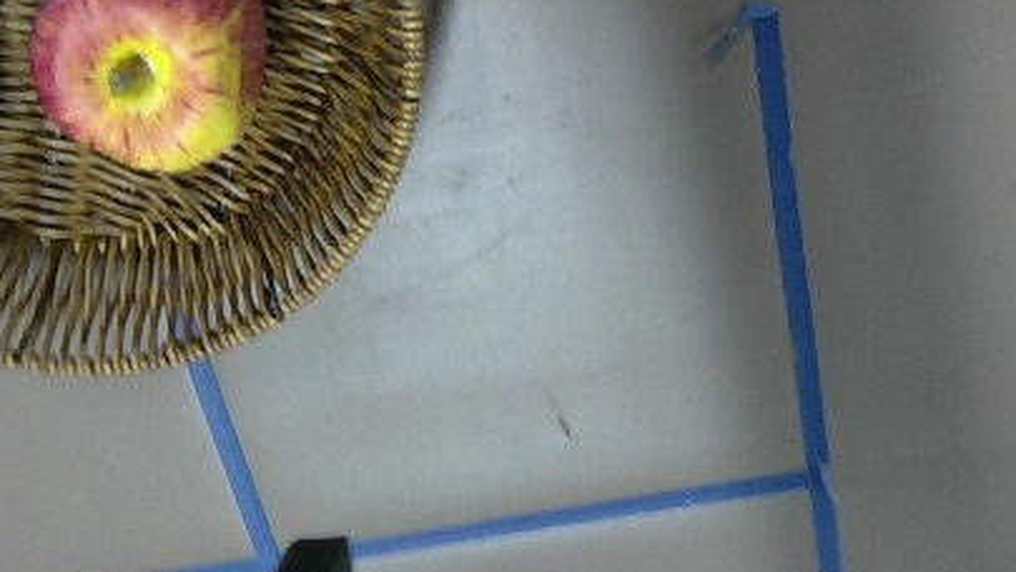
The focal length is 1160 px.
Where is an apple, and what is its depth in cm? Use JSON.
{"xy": [149, 23], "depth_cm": 33.3}
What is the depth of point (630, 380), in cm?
46.0
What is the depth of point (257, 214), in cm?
41.7
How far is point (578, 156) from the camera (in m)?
0.422
